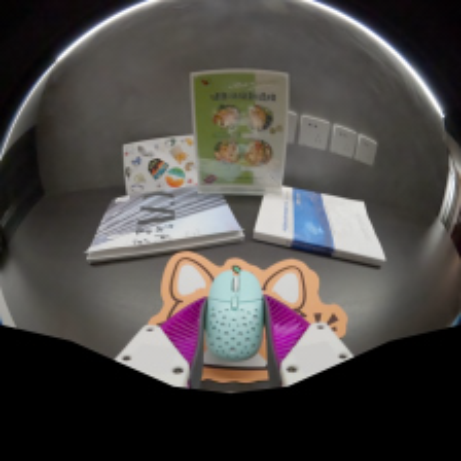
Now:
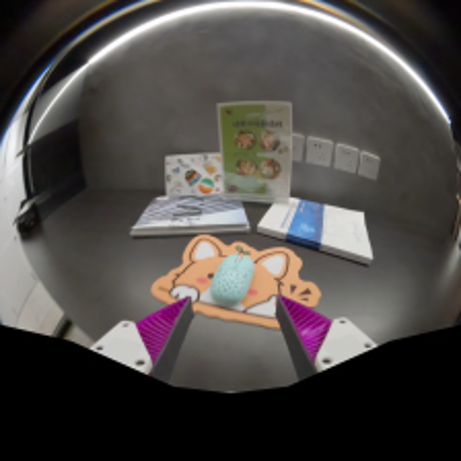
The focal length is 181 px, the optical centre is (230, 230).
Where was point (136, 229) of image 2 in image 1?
[93, 252]
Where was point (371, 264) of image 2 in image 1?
[384, 266]
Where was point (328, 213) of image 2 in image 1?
[328, 204]
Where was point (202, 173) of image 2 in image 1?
[170, 162]
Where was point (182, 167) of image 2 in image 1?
[143, 157]
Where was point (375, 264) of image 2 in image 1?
[388, 265]
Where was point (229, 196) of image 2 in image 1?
[206, 189]
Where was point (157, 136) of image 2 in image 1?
[113, 122]
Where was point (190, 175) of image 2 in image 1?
[154, 166]
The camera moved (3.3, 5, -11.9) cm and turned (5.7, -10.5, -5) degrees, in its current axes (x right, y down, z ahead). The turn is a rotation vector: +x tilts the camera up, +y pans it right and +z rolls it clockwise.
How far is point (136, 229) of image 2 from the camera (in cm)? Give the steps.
Match in image 1: (93, 252)
Lens distortion: too large to triangulate
Depth ~ 40.8 cm
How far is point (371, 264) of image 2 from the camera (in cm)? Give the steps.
Match in image 1: (384, 266)
Lens distortion: too large to triangulate
Depth ~ 32.6 cm
